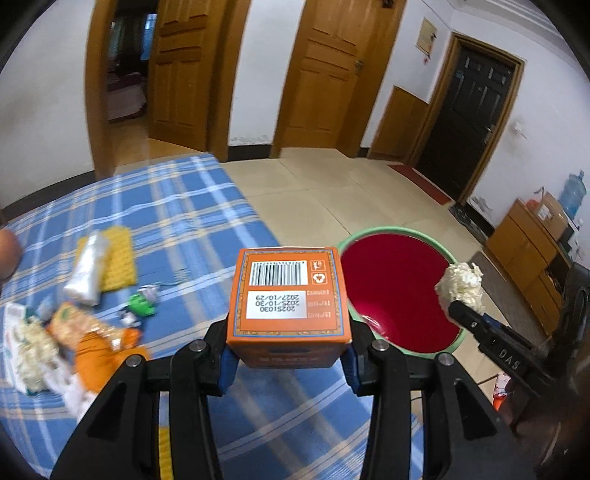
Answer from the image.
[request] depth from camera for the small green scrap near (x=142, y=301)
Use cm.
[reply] 16.3 centimeters
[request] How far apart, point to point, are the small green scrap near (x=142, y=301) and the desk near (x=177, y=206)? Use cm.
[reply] 15.4 centimeters
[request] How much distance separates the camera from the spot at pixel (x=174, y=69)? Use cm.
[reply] 121.6 centimeters
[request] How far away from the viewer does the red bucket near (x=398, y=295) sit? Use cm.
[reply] 44.4 centimeters
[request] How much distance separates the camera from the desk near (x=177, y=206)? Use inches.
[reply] 10.9 inches
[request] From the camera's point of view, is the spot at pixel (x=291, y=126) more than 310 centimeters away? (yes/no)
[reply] no
